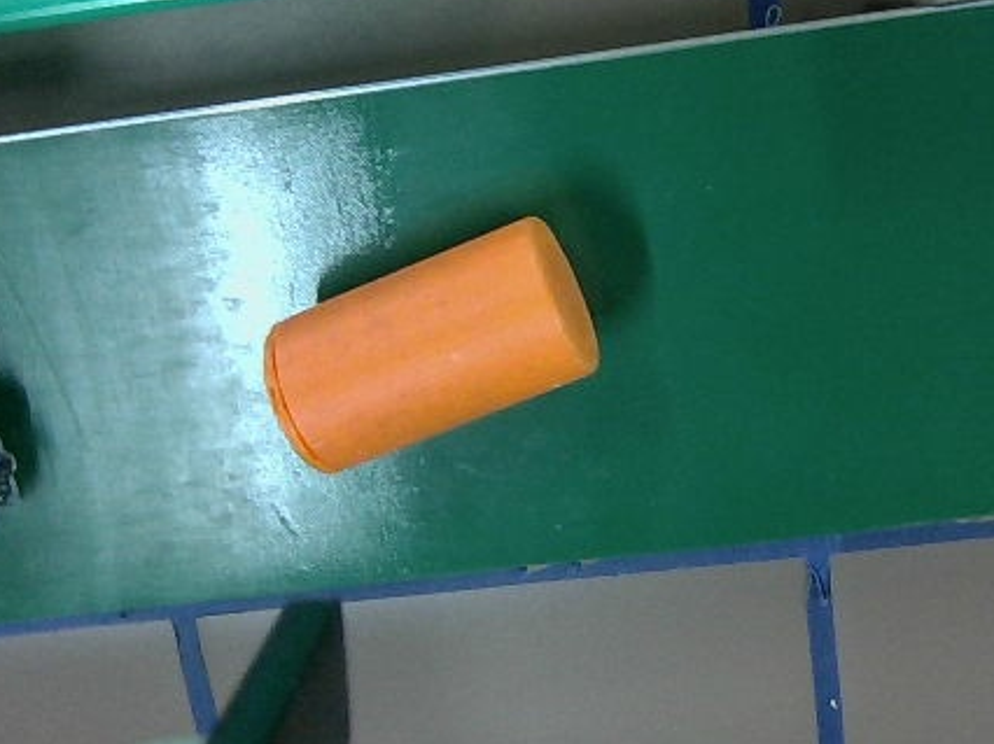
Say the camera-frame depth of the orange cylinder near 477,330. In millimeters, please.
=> 288 millimeters from the camera.
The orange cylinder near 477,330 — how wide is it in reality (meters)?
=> Around 0.046 meters across.
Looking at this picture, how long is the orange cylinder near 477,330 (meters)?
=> I make the orange cylinder near 477,330 about 0.089 meters.
